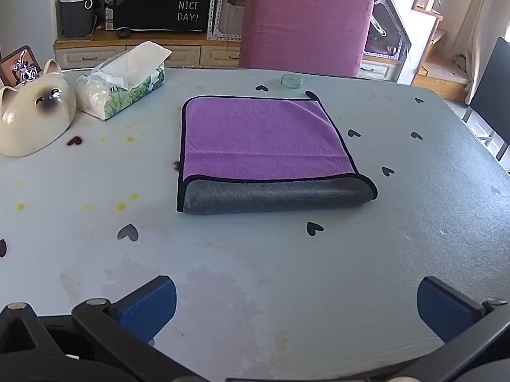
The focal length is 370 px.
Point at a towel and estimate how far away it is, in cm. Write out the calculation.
Location: (264, 151)
Opposite edges: (179, 156), (348, 149)
Span in the image = √((348 − 179)² + (156 − 149)²) = 169 px
Real span ≈ 30.0 cm
Distance = focal length × real span / span in the image = 370 × 30.0 / 169 = 65.7 cm
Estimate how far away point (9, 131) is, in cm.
44.5
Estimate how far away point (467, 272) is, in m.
0.515
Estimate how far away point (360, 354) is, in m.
0.392
